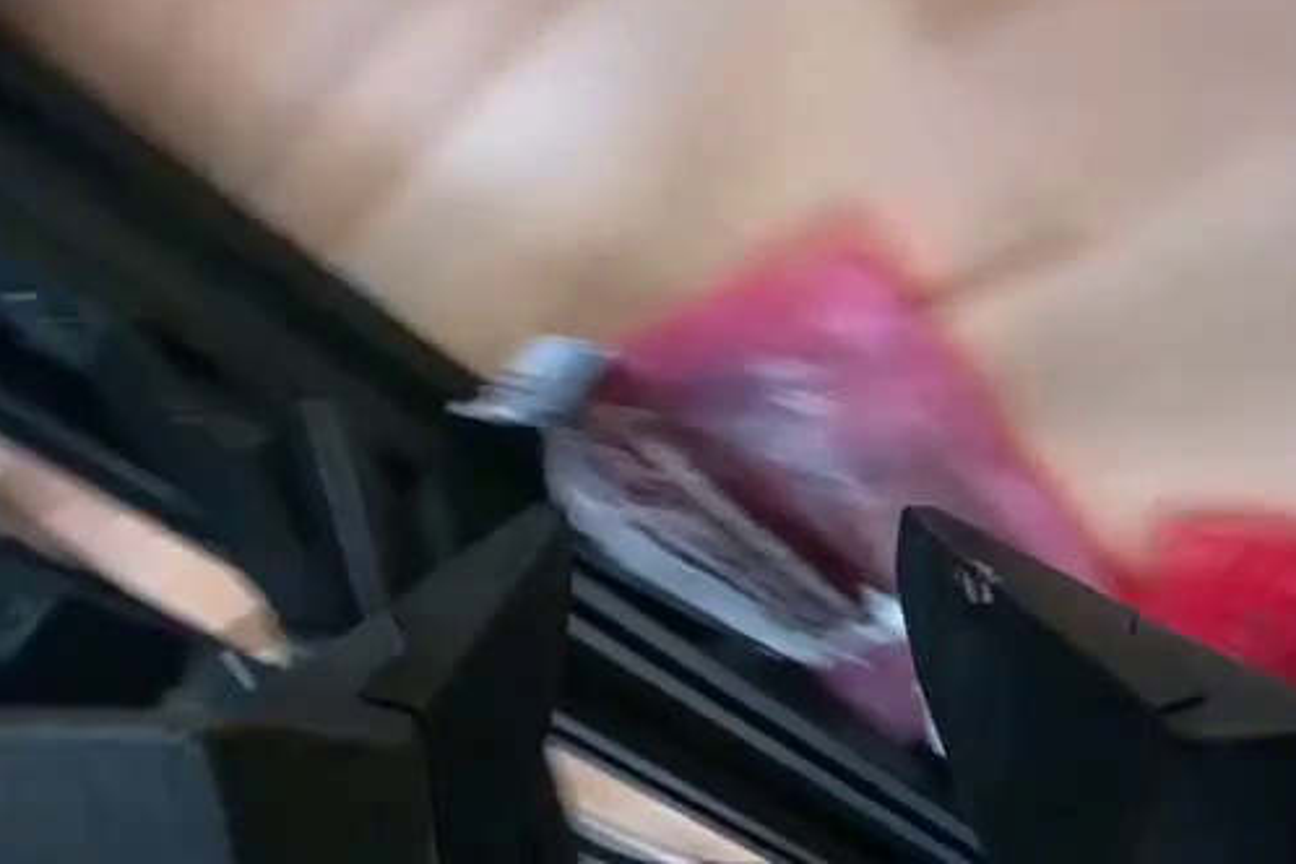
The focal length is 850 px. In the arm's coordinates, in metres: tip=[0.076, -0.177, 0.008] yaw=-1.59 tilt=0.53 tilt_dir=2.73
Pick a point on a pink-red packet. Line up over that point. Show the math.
Pink-red packet: pixel (870, 422)
Where the gripper would land: (770, 410)
Error right in the image: about 0.015 m
Error up in the image: about 0.000 m
Image right, in the arm's axes = (cos(yaw), sin(yaw)) = (cos(-1.59), sin(-1.59)) = (-0.019, -1.000)
Image up, in the arm's axes = (-sin(yaw), cos(yaw)) = (1.000, -0.019)
Move = error right * image right + error up * image up = 0.015 * (-0.019, -1.000) + 0.000 * (1.000, -0.019) = (0.000, -0.015) m
New position = tip + move = (0.076, -0.177) + (0.000, -0.015) = (0.076, -0.192) m
Distance to move = sqrt(0.000^2 + (-0.015)^2) = 0.015 m
Already lined up (within 0.02 m)? 0.015 < 0.02, so yes
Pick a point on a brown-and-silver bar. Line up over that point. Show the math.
Brown-and-silver bar: pixel (612, 451)
Where the gripper would land: (770, 410)
Error right in the image: about -0.022 m
Error up in the image: about -0.007 m
Image right, in the arm's axes = (cos(yaw), sin(yaw)) = (cos(-1.59), sin(-1.59)) = (-0.019, -1.000)
Image up, in the arm's axes = (-sin(yaw), cos(yaw)) = (1.000, -0.019)
Move = error right * image right + error up * image up = -0.022 * (-0.019, -1.000) + (-0.007) * (1.000, -0.019) = (-0.007, 0.022) m
New position = tip + move = (0.076, -0.177) + (-0.007, 0.022) = (0.069, -0.155) m
Distance to move = sqrt((-0.007)^2 + 0.022^2) = 0.023 m
Already lined up (within 0.02 m)? 0.023 >= 0.02, so no
